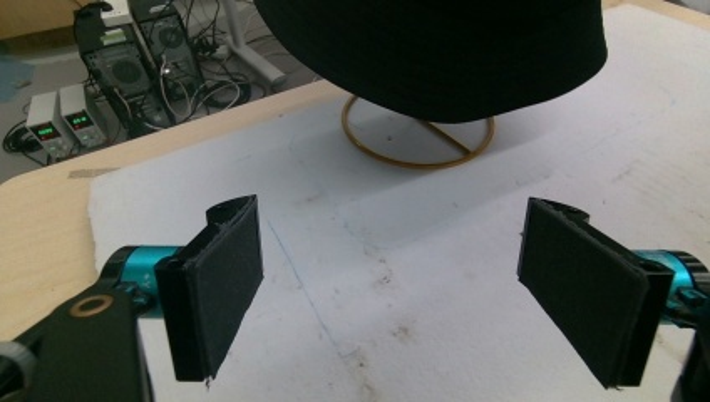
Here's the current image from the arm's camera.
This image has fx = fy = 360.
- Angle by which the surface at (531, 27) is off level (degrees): 71 deg
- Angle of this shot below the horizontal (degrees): 49 deg
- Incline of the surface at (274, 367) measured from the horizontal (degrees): 0 deg
